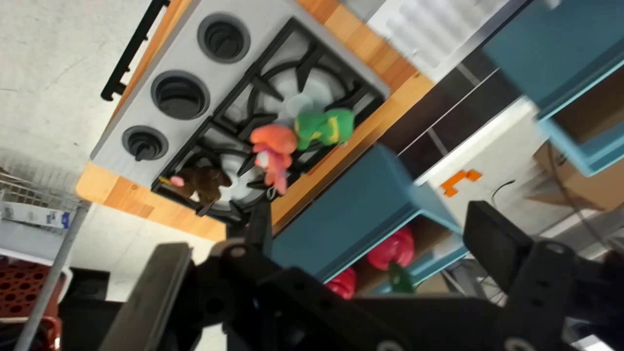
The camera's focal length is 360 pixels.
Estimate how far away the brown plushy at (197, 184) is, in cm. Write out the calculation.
Actual size ≈ 4.6 cm
Endpoints: (187, 197), (212, 167)
Apparent size = √((212 - 187)² + (197 - 167)²) = 39 px
Depth = focal length × actual size / apparent size = 360 × 4.6 / 39 = 42.5 cm
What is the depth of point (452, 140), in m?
0.374
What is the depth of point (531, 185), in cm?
168.3
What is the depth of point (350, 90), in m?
0.374
